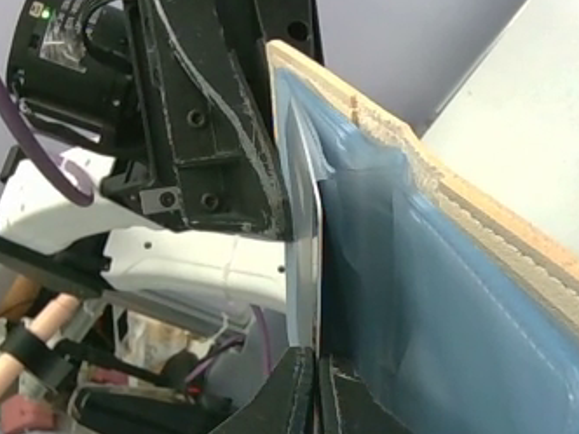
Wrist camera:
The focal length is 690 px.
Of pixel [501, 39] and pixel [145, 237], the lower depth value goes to pixel [145, 237].
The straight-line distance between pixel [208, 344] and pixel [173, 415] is 17.1 centimetres.
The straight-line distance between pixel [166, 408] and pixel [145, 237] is 29.9 centimetres.
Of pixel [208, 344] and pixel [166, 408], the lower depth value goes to pixel [166, 408].
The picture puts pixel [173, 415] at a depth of 82.0 centimetres.
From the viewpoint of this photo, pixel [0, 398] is 87.8 centimetres away.
